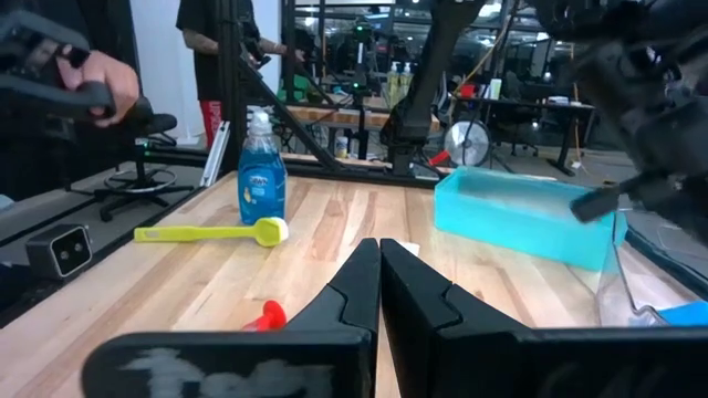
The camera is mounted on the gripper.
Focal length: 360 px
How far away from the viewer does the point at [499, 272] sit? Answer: 466mm
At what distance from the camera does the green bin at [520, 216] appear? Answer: 506mm
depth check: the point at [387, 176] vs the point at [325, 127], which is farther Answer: The point at [325, 127]
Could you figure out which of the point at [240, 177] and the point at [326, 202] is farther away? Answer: The point at [326, 202]
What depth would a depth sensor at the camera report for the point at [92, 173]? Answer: 3211mm
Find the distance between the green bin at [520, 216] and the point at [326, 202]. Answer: 318mm
